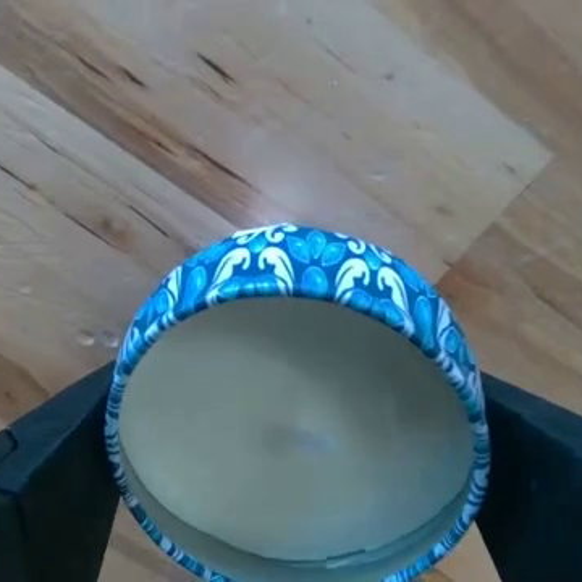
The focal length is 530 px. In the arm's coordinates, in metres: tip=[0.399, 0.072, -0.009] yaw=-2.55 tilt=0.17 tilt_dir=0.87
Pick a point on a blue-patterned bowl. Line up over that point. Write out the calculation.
Blue-patterned bowl: at (296, 403)
Where the gripper would land: (296, 381)
Offset right in the image ≈ 0.000 m
Offset up in the image ≈ 0.006 m (measured parallel to the ground, though from here the point appears below the landing spot)
Image right, in the arm's axes = (cos(yaw), sin(yaw)) = (cos(-2.55), sin(-2.55)) = (-0.830, -0.558)
Image up, in the arm's axes = (-sin(yaw), cos(yaw)) = (0.558, -0.830)
Move = offset right × image right + offset up × image up = 0.000 × (-0.830, -0.558) + 0.006 × (0.558, -0.830) = (0.003, -0.005) m
Target = tip + move = (0.399, 0.072) + (0.003, -0.005) = (0.402, 0.067) m
Distance to move = √(0.003² + (-0.005)²) = 0.006 m
Lined up before the move (within 0.02 m)? 0.006 < 0.02, so yes
